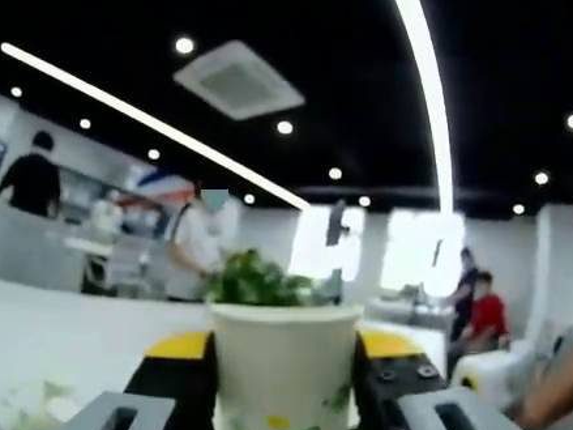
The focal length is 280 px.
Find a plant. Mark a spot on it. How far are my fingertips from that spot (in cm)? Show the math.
Where the fingertips would meet: pixel (271, 321), depth ≈ 12.4 cm
Plant: pixel (255, 281), depth ≈ 75.4 cm
Forward = object depth − fingertip depth = 75.4 − 12.4 = 63.0 cm
Right of the fingertips ≈ -5.7 cm
Down from the fingertips ≈ 13.5 cm
Straight-line distance = √(forward² + right² + down²) = √(63.0² + (-5.7)² + 13.5²) = 64.7 cm
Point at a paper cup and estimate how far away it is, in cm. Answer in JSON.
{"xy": [283, 360], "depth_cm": 8.1}
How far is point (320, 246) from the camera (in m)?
5.72
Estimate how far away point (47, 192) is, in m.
1.68
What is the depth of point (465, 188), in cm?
398.9
